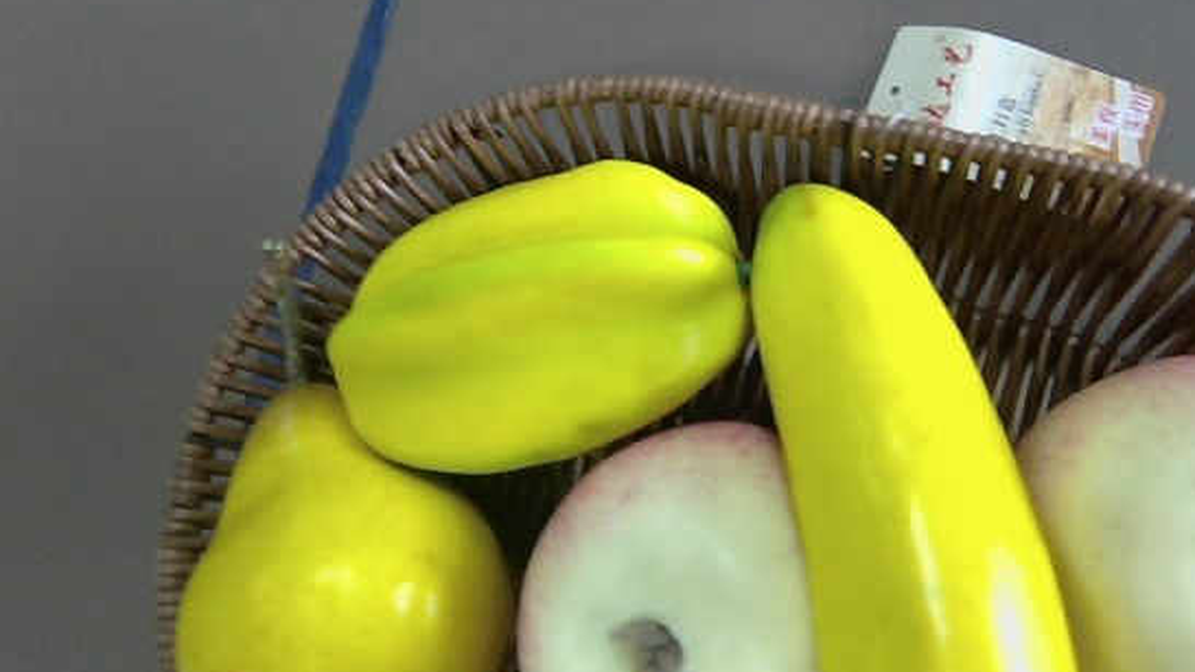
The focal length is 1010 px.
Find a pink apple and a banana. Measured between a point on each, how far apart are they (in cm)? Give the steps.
Pink apple: pixel (664, 631), depth ≈ 18.9 cm
Banana: pixel (946, 657), depth ≈ 16.3 cm
Offset in the image plane ≈ 4.7 cm
Depth offset = 18.9 - 16.3 = 2.6 cm
Total distance = √(offset in the image plane² + depth offset²) = √(4.7² + 2.6²) = 5.4 cm
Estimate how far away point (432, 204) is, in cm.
26.8
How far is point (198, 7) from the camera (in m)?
0.344
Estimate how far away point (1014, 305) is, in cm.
25.0
